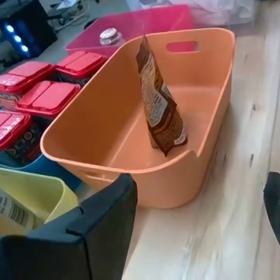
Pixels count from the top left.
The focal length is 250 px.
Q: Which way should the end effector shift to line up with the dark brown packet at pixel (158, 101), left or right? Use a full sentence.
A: Relative to the end effector, the dark brown packet at pixel (158, 101) falls on the left.
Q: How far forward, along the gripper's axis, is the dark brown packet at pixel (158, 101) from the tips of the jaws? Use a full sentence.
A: The fingertips would come level with the dark brown packet at pixel (158, 101) after a forward move of 15.6 cm.
